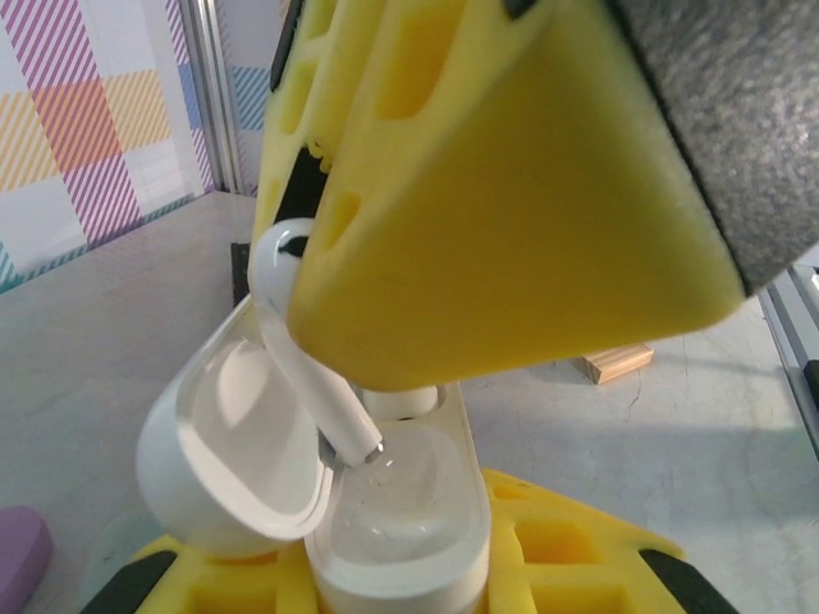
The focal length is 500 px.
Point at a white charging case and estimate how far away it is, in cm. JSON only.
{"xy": [237, 480], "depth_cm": 4.8}
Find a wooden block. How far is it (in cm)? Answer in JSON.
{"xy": [607, 365], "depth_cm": 39.6}
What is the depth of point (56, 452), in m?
0.330
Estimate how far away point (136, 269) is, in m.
0.542
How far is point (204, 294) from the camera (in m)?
0.500
